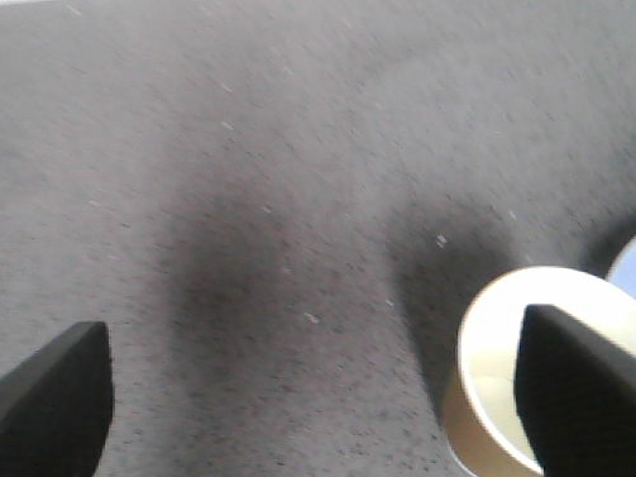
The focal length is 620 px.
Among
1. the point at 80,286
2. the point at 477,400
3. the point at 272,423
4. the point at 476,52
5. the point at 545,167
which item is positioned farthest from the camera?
the point at 476,52

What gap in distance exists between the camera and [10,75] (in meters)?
0.48

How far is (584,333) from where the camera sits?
0.11 metres

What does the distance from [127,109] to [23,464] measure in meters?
0.41

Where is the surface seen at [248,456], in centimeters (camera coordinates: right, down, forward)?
(-3.9, 12.0, 35.6)

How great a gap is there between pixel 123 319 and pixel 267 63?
0.23 metres

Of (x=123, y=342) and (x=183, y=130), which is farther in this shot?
(x=183, y=130)

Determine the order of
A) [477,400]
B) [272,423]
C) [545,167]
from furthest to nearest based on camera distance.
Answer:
[545,167], [272,423], [477,400]

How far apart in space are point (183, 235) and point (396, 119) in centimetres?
17.8

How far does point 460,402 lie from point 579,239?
19.4cm

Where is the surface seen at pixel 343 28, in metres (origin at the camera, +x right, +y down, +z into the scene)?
(0.021, -0.173, 0.502)

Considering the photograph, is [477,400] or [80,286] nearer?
[477,400]

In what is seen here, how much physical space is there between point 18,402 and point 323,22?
1.533ft

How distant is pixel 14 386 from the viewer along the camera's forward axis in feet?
0.29

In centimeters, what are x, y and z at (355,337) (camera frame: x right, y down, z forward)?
(2.3, 6.0, 38.8)

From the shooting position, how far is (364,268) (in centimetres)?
40.8

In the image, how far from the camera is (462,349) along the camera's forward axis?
0.27 m

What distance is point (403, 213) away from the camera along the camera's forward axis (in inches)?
16.81

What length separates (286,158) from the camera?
447 mm

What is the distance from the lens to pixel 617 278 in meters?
0.38

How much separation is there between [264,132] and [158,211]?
9.7 centimetres

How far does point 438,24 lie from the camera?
1.655 feet

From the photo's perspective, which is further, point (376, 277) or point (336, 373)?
point (376, 277)
